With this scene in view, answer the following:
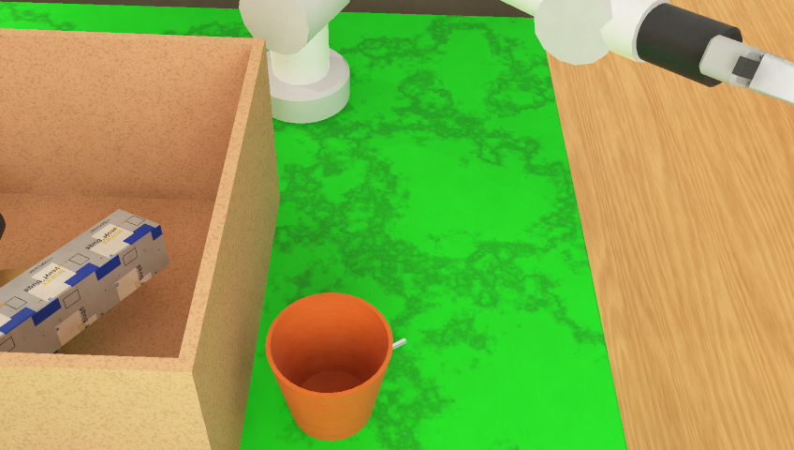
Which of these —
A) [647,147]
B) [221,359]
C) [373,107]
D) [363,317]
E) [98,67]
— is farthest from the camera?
[647,147]

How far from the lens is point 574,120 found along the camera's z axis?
2.053m

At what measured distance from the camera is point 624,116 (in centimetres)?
206.9

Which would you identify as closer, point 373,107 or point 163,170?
point 163,170

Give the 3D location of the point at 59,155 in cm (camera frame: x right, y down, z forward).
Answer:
(-28.7, -5.9, 71.9)

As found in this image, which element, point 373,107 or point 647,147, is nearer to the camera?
point 373,107

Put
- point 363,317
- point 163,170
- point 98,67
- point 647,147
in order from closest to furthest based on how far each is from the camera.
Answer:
1. point 363,317
2. point 98,67
3. point 163,170
4. point 647,147

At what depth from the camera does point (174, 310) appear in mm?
669

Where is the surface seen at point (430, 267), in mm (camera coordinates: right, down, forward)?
(28, 36, 713)

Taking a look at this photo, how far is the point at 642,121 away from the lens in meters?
2.059

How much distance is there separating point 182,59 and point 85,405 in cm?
29.2

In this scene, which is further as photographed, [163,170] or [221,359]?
[163,170]

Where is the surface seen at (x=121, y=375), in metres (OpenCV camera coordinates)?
(-0.142, 0.078, 0.437)

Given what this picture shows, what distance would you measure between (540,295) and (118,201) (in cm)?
37.8

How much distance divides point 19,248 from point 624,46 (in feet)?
1.768

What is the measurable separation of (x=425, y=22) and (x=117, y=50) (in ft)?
1.385

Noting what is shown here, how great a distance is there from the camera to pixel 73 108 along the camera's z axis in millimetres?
682

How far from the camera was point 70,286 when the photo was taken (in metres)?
0.580

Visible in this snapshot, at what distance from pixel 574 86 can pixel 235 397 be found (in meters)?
1.739

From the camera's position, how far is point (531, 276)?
27.97 inches

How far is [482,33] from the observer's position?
0.958 meters

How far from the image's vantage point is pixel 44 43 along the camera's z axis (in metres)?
0.638

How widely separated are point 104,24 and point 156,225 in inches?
16.05
